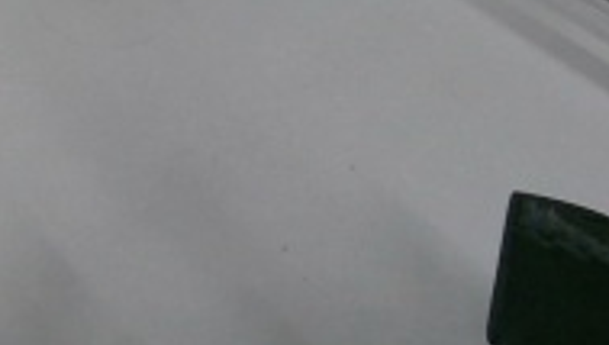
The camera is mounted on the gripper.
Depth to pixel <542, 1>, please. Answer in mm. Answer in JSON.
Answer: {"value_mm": 198}
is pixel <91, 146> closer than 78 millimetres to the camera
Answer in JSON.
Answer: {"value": false}
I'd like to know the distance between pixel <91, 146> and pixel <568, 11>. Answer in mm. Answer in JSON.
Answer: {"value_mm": 129}
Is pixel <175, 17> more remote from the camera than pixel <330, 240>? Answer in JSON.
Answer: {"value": true}
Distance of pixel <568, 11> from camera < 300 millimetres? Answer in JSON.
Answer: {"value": true}
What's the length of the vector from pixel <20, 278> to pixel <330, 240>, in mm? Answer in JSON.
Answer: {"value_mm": 61}
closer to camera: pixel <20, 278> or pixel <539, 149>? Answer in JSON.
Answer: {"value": "pixel <20, 278>"}
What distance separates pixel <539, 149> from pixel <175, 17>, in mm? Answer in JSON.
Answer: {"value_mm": 89}
